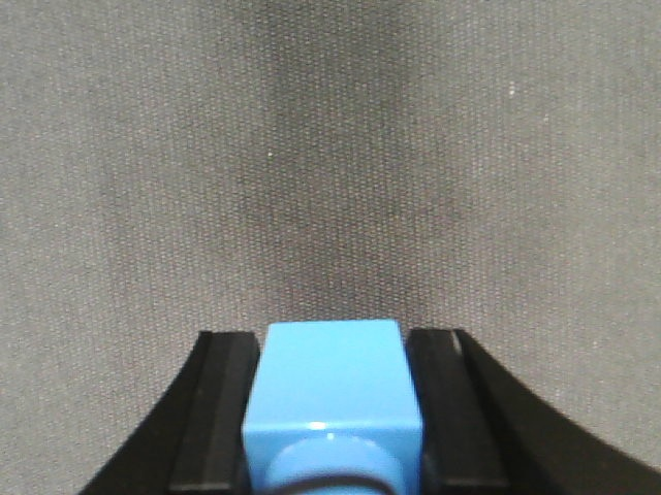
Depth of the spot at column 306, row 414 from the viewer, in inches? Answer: 3.2 in
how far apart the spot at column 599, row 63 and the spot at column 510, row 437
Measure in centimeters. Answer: 15.5 cm
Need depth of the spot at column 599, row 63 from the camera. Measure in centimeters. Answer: 18.0 cm
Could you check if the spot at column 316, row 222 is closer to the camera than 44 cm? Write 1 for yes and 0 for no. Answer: 1
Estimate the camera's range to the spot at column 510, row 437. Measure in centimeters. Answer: 7.2 cm
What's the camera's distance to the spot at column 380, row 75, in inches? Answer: 7.2 in
